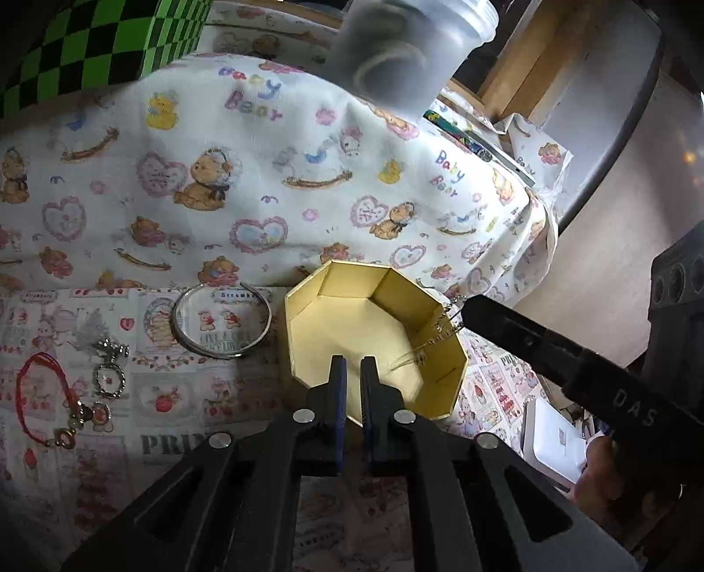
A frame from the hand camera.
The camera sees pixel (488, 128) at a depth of 0.268 metres.
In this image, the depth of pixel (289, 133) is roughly 0.112 metres.
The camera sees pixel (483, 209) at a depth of 0.198 metres.
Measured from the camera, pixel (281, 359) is 0.150 metres away.
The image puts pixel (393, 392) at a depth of 0.095 metres.
